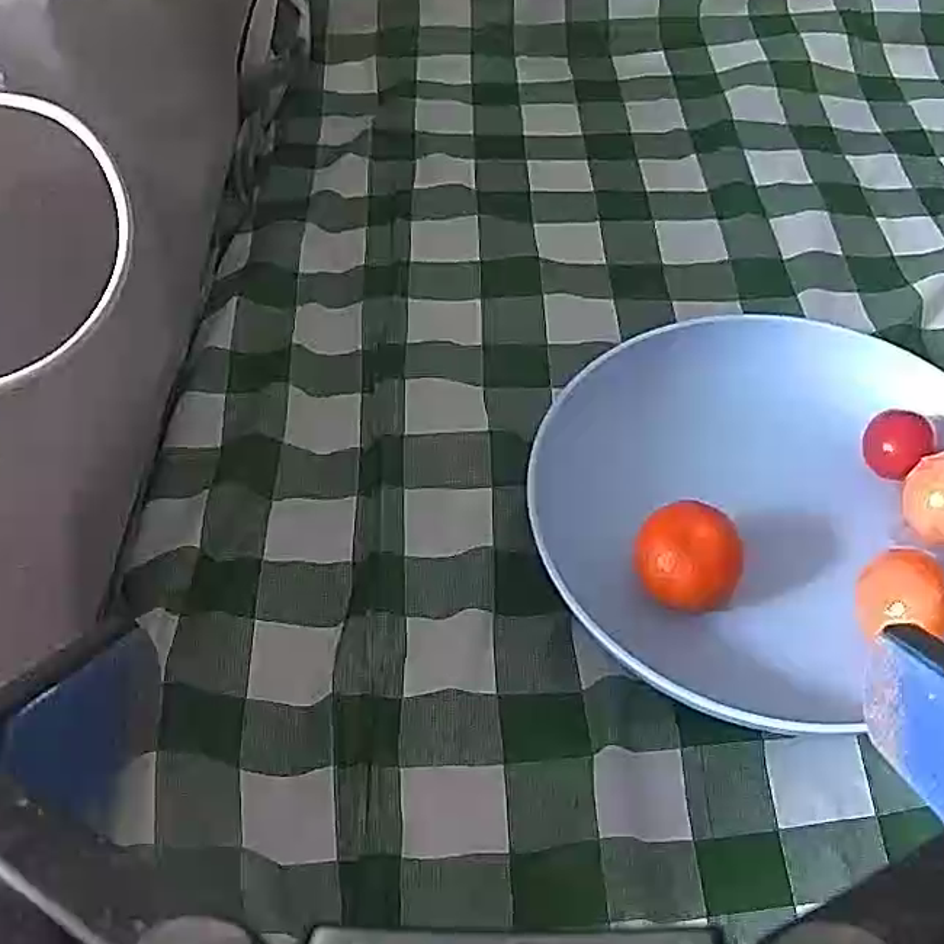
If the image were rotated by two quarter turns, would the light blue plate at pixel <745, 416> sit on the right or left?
left
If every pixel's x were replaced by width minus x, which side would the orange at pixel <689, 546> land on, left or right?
left
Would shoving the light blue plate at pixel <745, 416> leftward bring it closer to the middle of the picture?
yes
